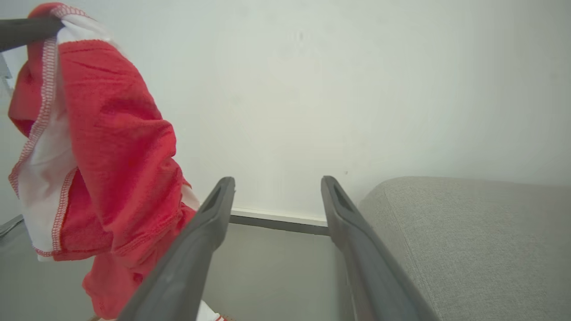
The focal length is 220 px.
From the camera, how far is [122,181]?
0.175 metres

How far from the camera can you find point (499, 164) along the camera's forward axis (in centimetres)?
54.1

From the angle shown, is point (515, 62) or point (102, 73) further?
point (515, 62)

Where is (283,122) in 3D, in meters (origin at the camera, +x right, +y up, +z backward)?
(-0.001, 0.148, -0.597)

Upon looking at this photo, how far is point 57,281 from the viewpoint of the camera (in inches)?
23.35

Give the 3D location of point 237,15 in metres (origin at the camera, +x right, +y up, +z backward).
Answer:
(-0.108, 0.373, -0.498)

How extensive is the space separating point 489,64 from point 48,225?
752 mm

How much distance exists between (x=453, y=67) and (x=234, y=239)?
2.496 feet

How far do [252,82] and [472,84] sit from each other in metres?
0.515

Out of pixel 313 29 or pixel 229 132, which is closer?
pixel 313 29

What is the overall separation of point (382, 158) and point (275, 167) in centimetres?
30.5

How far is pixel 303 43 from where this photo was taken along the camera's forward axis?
1.645 ft

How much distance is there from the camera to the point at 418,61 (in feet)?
1.560

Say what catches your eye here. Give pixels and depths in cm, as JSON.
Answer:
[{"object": "white wall", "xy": [334, 88], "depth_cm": 53.4}]

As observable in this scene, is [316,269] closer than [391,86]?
No

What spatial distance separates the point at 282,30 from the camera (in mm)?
497

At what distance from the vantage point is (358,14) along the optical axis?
45.7cm

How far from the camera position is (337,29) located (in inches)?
18.76
